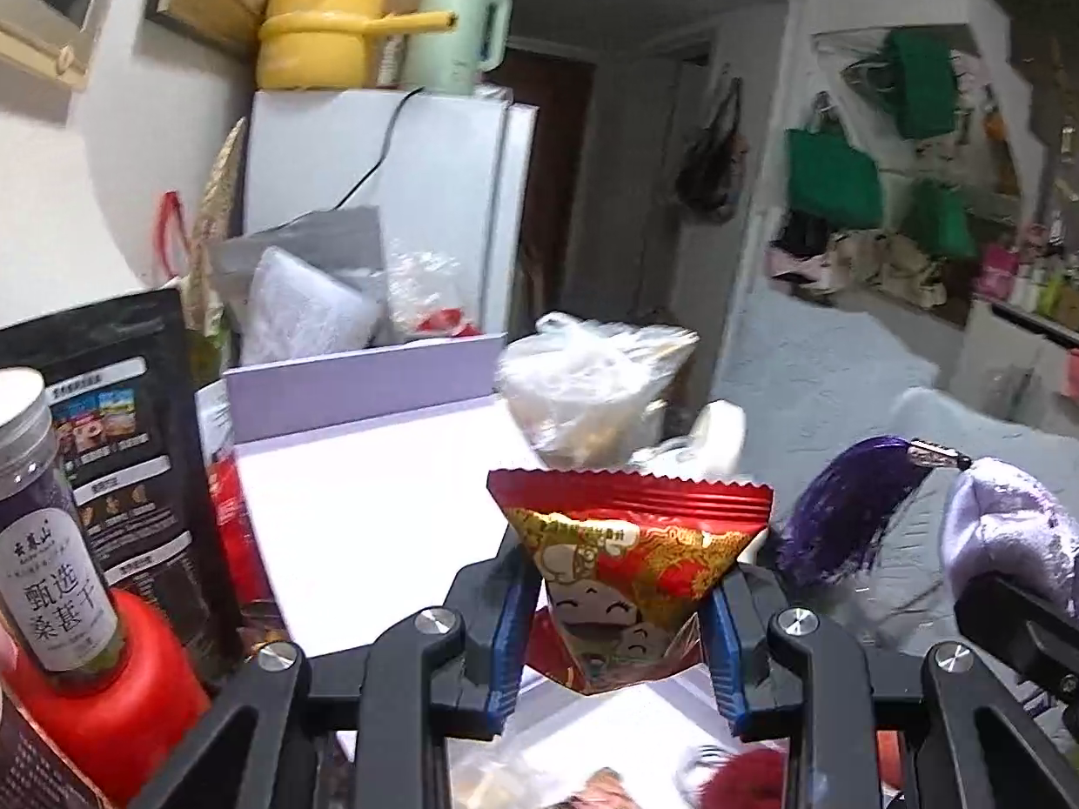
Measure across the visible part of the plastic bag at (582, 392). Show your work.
Physical size ≈ 15.3 cm
Endpoints: (496, 382), (661, 402)
Apparent size = sqrt((661 - 496)^2 + (402 - 382)^2) = 166 px
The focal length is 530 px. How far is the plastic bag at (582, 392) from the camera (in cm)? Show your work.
Distance from the camera = focal length * physical size / apparent size = 530 * 15.3 / 166 = 48.8 cm
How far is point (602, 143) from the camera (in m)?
3.580
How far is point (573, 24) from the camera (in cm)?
279.3
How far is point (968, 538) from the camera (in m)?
0.105
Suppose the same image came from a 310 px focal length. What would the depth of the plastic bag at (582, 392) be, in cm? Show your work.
Distance from the camera = focal length * physical size / apparent size = 310 * 15.3 / 166 = 28.6 cm
